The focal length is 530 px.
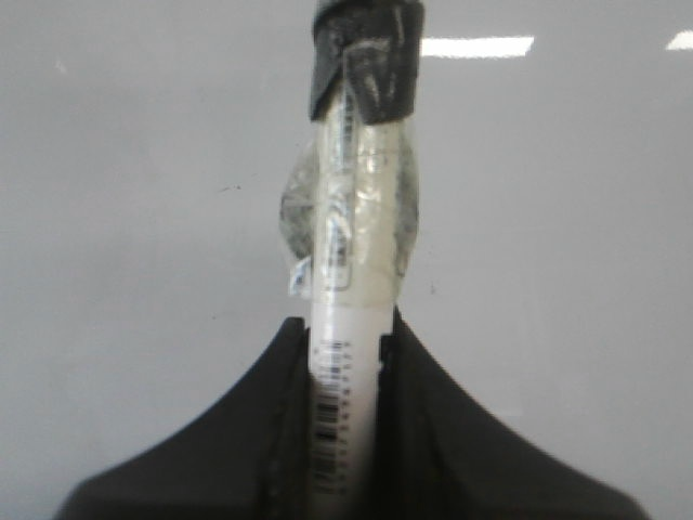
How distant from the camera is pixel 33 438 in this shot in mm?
266

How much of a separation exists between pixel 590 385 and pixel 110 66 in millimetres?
274

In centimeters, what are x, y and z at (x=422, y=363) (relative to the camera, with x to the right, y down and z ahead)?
(1.4, 2.3, 9.5)

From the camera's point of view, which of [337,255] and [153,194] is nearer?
[337,255]

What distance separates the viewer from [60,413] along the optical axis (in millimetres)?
264

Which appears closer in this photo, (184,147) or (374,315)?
(374,315)

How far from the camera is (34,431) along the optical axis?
0.871ft

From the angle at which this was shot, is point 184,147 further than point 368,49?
Yes

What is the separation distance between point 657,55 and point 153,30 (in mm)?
215

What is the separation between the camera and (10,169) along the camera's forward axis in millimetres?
230

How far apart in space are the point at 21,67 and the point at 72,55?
0.022 metres

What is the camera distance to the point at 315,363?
0.326ft

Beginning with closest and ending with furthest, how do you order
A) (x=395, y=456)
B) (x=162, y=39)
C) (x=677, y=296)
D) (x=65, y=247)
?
(x=395, y=456)
(x=162, y=39)
(x=65, y=247)
(x=677, y=296)

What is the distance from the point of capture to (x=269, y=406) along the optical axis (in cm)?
8.0

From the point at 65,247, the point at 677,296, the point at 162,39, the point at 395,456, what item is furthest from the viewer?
the point at 677,296

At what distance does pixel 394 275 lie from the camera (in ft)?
0.331

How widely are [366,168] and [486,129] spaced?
0.510ft

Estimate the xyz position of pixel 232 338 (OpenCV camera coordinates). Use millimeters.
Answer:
(-56, 50, 259)

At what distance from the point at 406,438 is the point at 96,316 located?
8.28 inches

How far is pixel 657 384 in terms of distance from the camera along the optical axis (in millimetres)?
279

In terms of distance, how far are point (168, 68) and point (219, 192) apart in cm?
5.5

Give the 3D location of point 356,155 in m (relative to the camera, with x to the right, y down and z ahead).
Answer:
(0.002, -0.015, 0.098)

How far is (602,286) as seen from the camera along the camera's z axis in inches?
10.31
